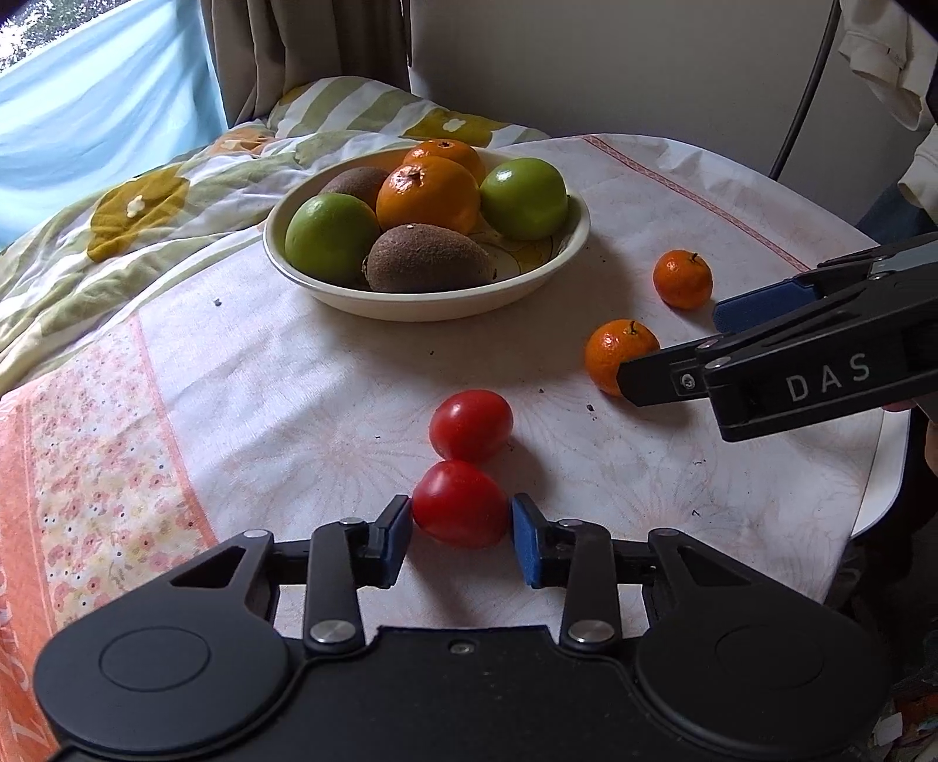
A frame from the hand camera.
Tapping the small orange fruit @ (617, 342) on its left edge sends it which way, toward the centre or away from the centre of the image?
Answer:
away from the centre
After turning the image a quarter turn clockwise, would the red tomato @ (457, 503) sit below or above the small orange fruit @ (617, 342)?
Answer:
above
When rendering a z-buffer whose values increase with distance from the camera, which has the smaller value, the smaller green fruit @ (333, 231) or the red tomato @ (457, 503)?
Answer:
the red tomato
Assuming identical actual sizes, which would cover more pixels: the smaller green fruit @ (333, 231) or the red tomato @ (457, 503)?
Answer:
the red tomato
